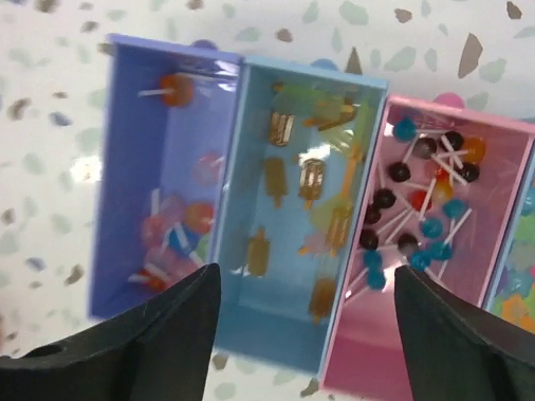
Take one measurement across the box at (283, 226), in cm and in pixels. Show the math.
Actual size ≈ 16.7 cm
Edges: (256, 357), (317, 68)
Size in pixels = √((317 - 256)² + (357 - 68)²) = 295 px
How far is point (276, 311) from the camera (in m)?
0.31
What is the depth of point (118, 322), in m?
0.09
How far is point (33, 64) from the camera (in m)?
0.30
